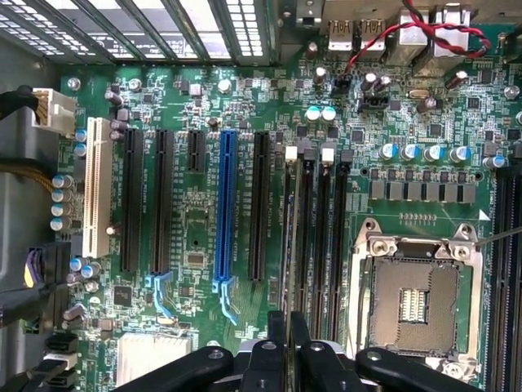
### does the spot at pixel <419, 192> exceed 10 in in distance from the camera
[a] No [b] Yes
a

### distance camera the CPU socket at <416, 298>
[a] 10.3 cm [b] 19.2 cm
b

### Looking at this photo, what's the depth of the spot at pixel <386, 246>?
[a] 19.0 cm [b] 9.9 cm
a

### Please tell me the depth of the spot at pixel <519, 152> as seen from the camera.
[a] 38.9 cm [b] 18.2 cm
b

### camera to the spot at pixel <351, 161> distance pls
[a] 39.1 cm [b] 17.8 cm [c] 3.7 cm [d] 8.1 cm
b

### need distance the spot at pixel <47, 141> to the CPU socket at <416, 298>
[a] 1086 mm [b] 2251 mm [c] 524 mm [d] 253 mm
d

